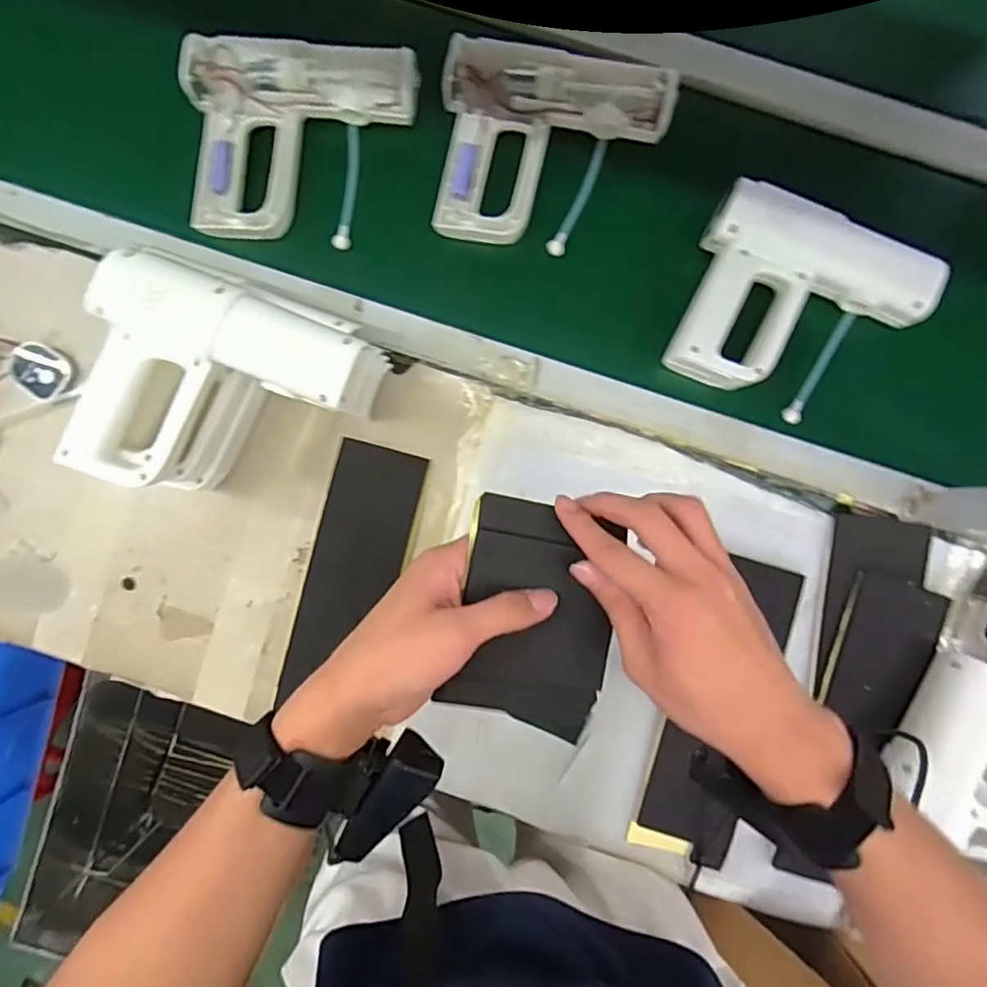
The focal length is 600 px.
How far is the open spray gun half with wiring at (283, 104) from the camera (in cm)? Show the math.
Edges: (178, 83), (419, 83)
True size ≈ 23.5 cm
Apparent size = 419 - 178 = 241 px
Distance from the camera = focal length * true size / apparent size = 600 * 23.5 / 241 = 58.5 cm
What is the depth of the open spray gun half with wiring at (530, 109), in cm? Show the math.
Edges: (440, 84), (670, 123)
True size ≈ 22.9 cm
Apparent size = sqrt((670 - 440)^2 + (123 - 84)^2) = 233 px
Distance from the camera = focal length * true size / apparent size = 600 * 22.9 / 233 = 59.0 cm
